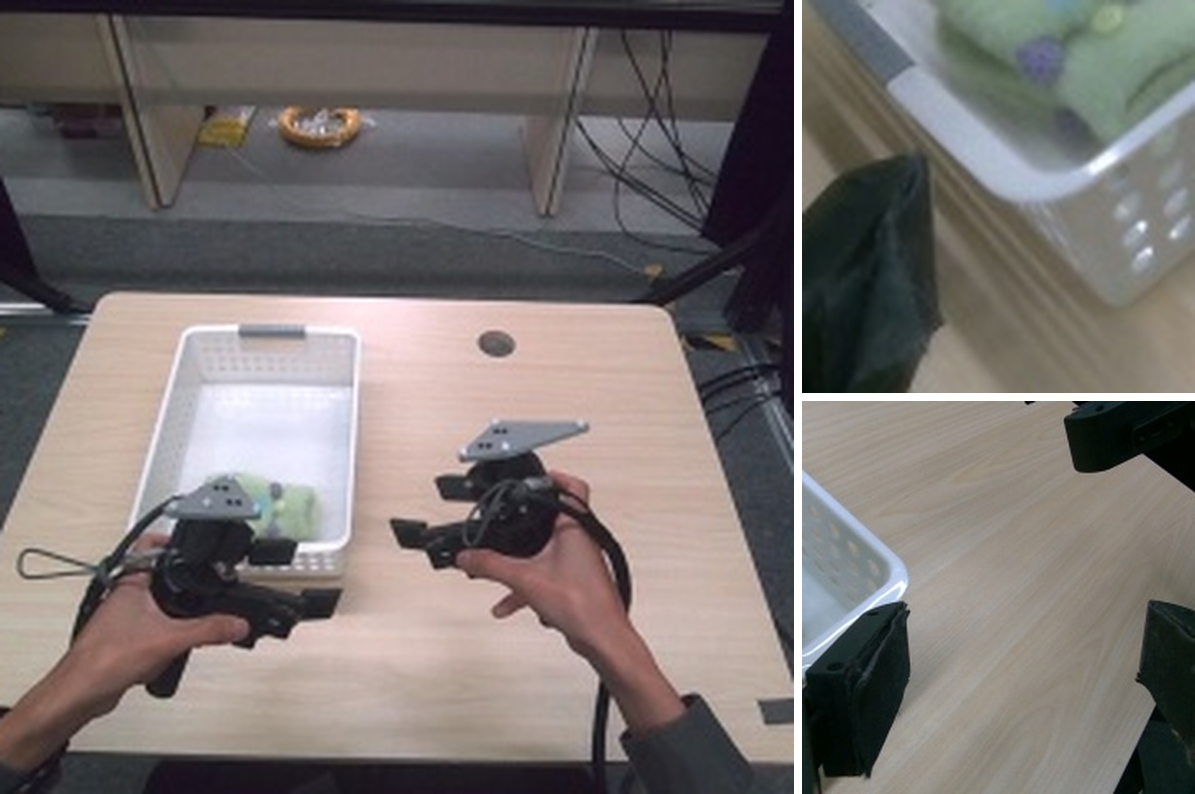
Operator: Need to know if point (811, 71) is further from the camera than point (979, 282). Answer yes or no.
Robot: Yes.
Operator: I need the actual distance from point (811, 266) to point (1045, 48), not the on-screen one. Give it in m. Number only.
Robot: 0.211
Operator: Along the viewing direction, how far away is point (1068, 316), in m? Number only.
Robot: 0.268
